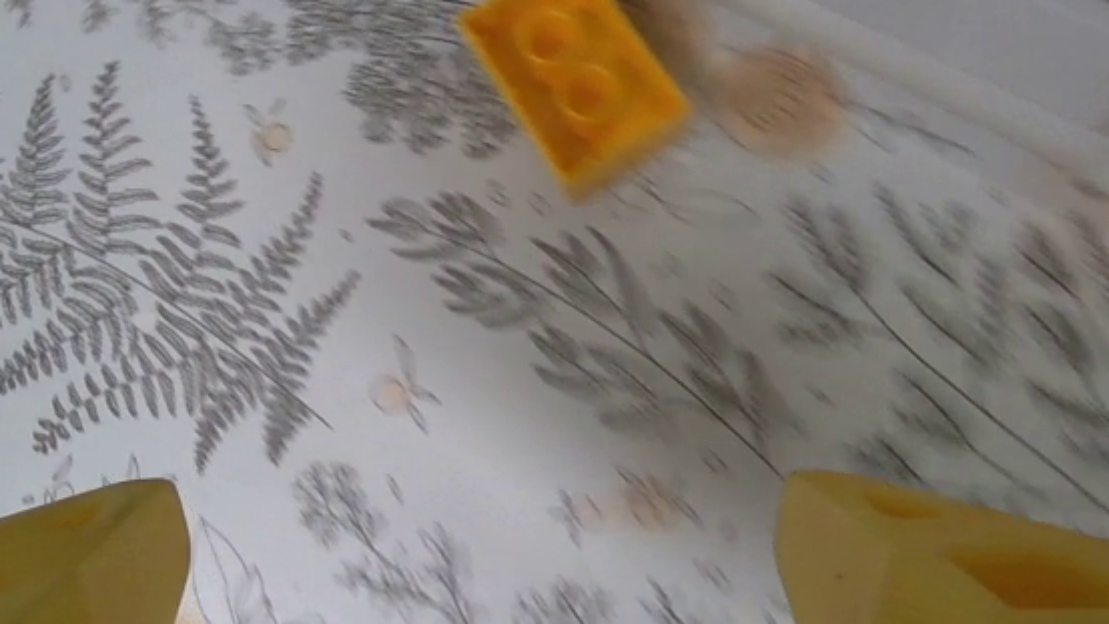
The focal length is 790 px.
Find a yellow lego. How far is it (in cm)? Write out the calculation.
Pixel: (584, 85)
Edges: (516, 110), (634, 32)
Apparent size = √((634 − 516)² + (110 − 32)²) = 141 px
Real size ≈ 3.1 cm
Distance from the camera = focal length × real size / apparent size = 790 × 3.1 / 141 = 17.4 cm
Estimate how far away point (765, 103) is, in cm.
18.7
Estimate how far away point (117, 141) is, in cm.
21.4
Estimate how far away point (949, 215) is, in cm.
17.5
